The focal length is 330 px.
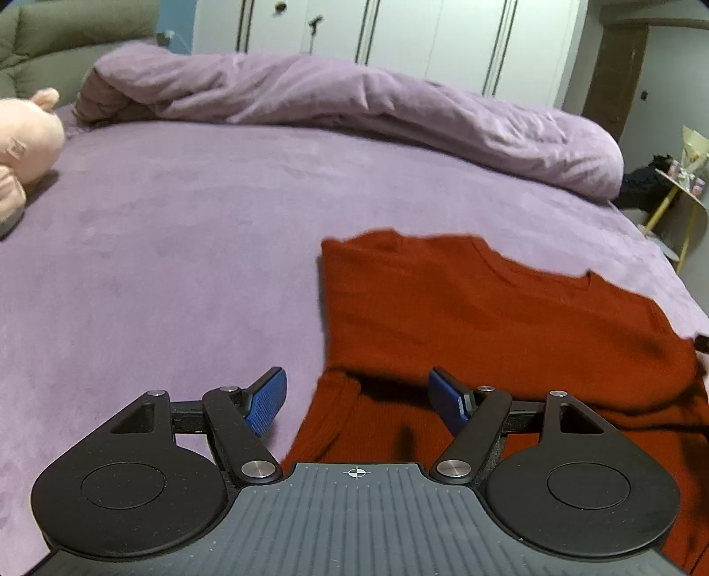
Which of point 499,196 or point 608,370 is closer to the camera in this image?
point 608,370

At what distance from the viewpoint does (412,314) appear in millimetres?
234

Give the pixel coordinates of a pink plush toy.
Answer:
[22, 142]

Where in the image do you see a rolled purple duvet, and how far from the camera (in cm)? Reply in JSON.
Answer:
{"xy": [354, 106], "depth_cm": 66.2}

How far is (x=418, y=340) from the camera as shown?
21.3 cm

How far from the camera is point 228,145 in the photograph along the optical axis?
0.545 meters

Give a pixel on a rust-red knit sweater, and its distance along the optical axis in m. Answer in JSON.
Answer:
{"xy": [509, 319], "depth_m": 0.254}

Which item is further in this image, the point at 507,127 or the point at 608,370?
the point at 507,127

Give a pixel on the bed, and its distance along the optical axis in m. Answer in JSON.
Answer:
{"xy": [177, 265], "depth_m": 0.264}

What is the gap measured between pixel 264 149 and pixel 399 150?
282 mm

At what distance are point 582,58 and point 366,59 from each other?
2823mm

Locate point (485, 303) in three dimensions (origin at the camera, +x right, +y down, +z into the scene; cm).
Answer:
(10.8, 0.8, 26.4)

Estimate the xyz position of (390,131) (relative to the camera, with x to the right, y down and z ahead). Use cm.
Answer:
(8.0, -37.6, 70.7)

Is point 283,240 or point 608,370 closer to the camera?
point 608,370

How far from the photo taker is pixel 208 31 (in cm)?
154.1

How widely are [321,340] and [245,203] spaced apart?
8.92 inches

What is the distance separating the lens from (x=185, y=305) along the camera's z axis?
23.2cm

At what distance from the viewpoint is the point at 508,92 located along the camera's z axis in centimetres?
161.9

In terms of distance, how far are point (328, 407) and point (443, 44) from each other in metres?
2.110

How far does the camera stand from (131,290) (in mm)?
231

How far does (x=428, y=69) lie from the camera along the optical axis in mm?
1634
